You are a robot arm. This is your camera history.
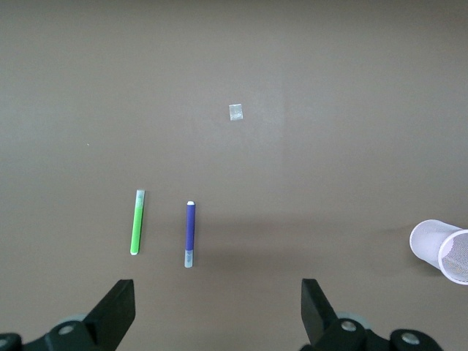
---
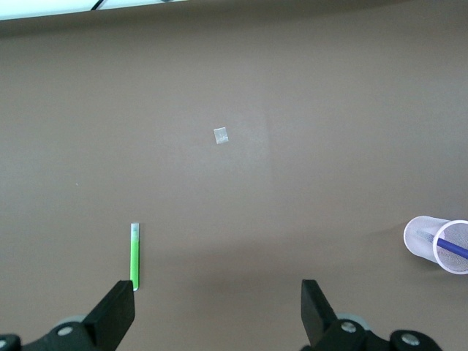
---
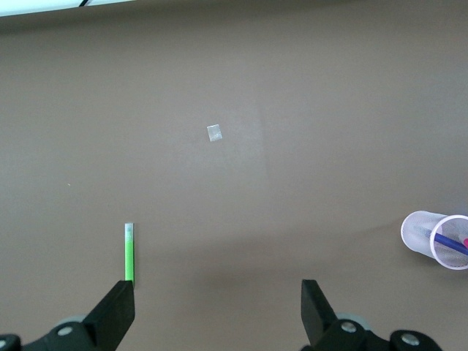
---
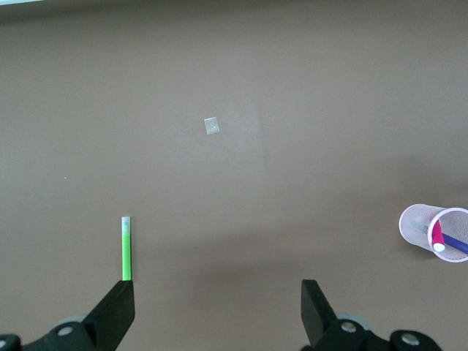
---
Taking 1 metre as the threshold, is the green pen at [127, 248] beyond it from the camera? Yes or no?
no
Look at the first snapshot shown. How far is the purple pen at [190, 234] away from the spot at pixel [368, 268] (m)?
Just about 0.358 metres.
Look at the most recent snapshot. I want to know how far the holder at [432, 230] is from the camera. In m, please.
The holder at [432, 230] sits about 0.488 metres away.
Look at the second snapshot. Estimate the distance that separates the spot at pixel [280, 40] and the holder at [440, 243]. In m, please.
Close to 0.486 metres.
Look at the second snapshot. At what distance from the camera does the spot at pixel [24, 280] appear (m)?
Around 0.565 metres.
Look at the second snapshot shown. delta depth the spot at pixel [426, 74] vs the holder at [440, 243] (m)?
The spot at pixel [426, 74] is farther by 0.080 metres.
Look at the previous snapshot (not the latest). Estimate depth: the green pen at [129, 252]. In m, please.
0.554 metres, roughly.
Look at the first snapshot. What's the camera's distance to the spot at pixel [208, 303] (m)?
That's 0.578 metres.
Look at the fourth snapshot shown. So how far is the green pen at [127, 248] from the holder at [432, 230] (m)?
Best guess: 0.559 metres.
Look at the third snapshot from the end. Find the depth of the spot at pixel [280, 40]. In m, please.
It's 0.574 metres away.
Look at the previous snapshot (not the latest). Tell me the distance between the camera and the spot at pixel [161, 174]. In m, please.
Looks like 0.561 metres.
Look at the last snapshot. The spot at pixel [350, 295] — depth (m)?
The depth is 0.558 metres.
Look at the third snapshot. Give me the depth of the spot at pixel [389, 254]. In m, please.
Depth: 0.559 metres.
